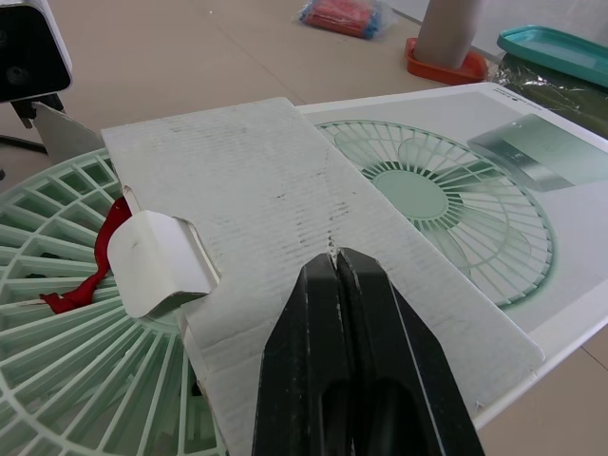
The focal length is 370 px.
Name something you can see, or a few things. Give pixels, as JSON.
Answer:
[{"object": "red ribbon", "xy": [103, 244]}]

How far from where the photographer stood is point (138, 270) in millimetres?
101

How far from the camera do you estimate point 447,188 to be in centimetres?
15.2

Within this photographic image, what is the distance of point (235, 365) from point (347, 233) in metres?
0.057

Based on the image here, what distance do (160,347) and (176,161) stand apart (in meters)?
0.067

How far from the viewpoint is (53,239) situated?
0.391 feet

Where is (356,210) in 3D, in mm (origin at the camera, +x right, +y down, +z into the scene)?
(19, -8, 133)

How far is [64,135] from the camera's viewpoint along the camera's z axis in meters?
0.186

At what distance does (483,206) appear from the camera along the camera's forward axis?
0.146 meters

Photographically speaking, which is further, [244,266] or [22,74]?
[22,74]

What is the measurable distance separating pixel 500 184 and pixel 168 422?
0.152 m

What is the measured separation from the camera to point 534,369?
0.313ft

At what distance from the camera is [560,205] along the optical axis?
6.03 inches

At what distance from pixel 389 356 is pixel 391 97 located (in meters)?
0.180

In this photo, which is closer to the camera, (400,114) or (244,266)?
(244,266)

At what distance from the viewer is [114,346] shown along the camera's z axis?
0.102 metres

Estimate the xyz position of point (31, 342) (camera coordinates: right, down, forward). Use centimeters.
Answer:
(-7.2, 2.9, 9.8)

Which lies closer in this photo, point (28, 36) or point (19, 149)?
point (28, 36)
